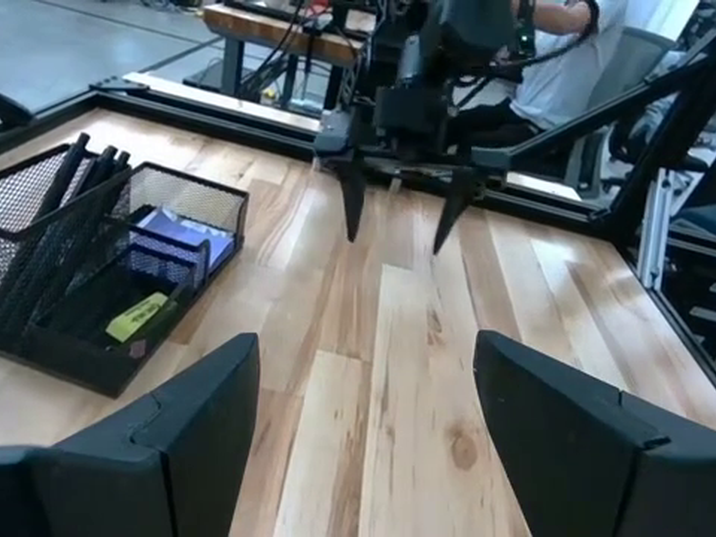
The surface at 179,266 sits 0.354 m from the camera.
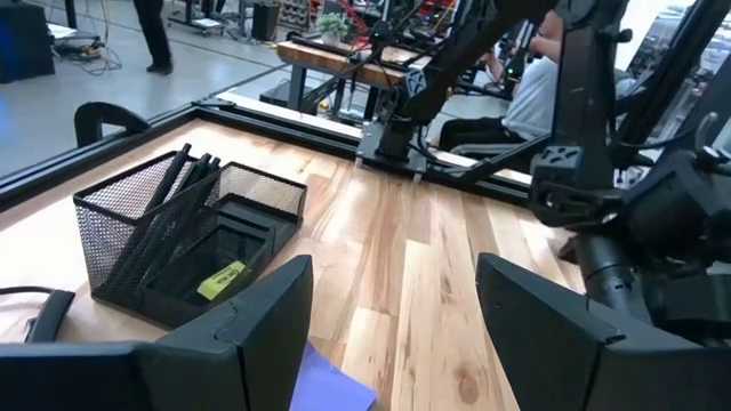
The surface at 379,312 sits 0.373 m from the camera.
